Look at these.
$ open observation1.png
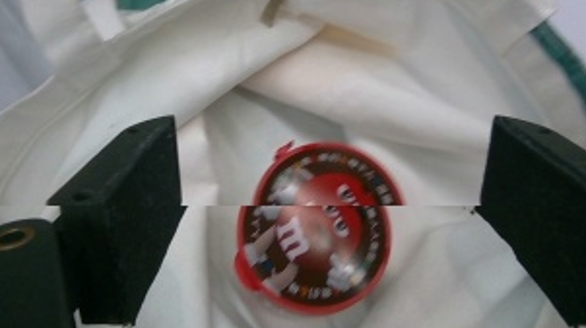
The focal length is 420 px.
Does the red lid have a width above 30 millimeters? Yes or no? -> yes
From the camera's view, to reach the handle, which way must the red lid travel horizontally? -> left
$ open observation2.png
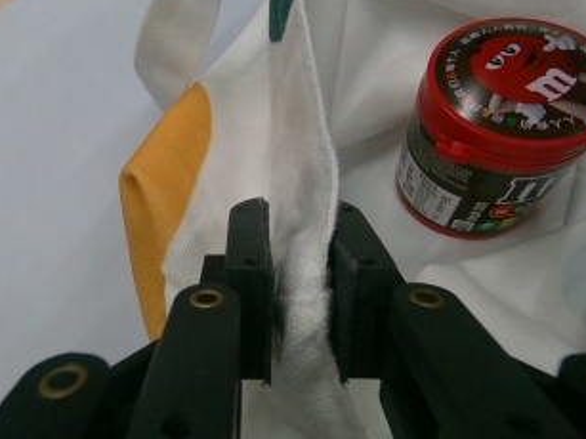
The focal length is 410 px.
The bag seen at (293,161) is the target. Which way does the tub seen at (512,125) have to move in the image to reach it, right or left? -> left
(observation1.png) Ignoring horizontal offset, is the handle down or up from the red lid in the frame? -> up
